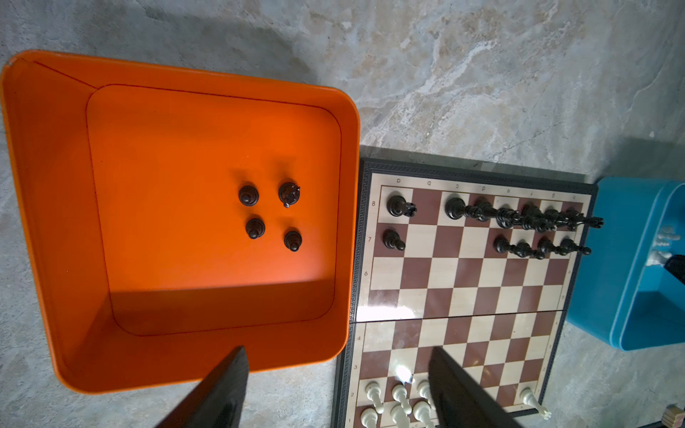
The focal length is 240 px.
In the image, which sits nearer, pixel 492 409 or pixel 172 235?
pixel 492 409

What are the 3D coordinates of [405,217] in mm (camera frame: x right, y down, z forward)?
(62, -2, 225)

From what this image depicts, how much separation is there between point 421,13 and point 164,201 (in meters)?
0.260

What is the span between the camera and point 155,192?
0.606 feet

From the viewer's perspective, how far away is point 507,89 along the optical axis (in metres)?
0.243

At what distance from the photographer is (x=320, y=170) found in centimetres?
21.1

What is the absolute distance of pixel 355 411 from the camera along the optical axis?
254 mm

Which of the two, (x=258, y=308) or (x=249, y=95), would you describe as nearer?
(x=249, y=95)

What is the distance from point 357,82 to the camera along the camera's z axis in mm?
208

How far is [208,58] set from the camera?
0.590ft

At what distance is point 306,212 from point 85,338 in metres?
0.174

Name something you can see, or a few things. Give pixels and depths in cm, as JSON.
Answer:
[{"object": "orange tray", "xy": [55, 222], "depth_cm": 14.2}]

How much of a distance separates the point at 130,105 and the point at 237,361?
0.618 ft

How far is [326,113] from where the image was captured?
0.204 meters

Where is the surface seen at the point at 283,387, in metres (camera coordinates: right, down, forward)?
(-0.055, 0.159, 0.246)

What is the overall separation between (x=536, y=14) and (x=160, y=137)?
0.356m

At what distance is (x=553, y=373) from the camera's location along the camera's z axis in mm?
345

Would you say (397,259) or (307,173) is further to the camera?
(397,259)
